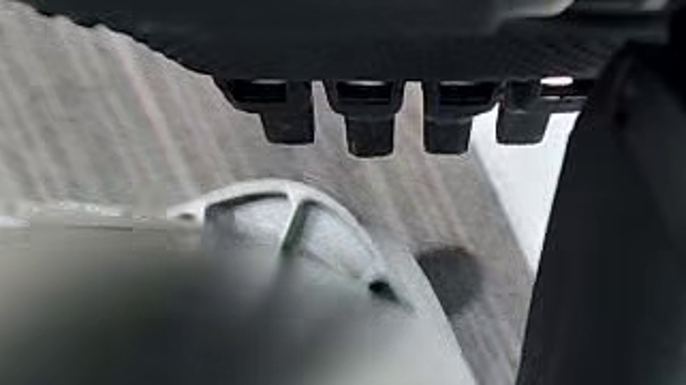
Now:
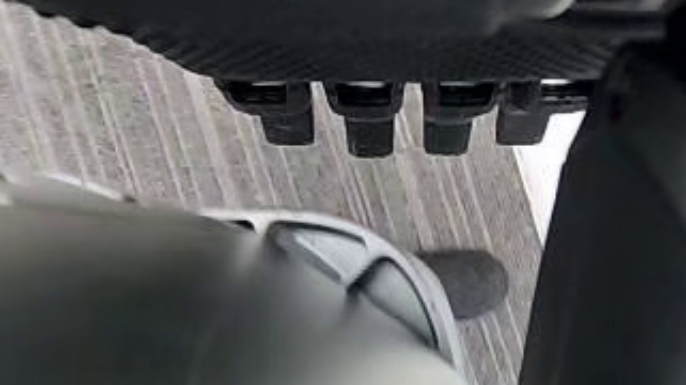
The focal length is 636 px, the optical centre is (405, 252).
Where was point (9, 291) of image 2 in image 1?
[69, 304]
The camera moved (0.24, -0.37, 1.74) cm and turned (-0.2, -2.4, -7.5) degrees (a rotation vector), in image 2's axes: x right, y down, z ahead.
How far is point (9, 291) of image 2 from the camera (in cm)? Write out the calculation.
Match in image 1: (69, 304)
Lens distortion: small
With the camera's turn undone = (69, 304) rotated by (0.2, 2.4, 7.5) degrees = (99, 259)
Parallax in x = 99 - 9 = 90 px
Pixels from centre = 99 - 405 = -306 px
Depth = (focal length × move right - pixels from centre × move ahead) / parallax = (636 × 0.24 - (-306) × 1.74) / 90 = (152.64 - (-532.44)) / 90 = 685.08 / 90 = 7.6 cm
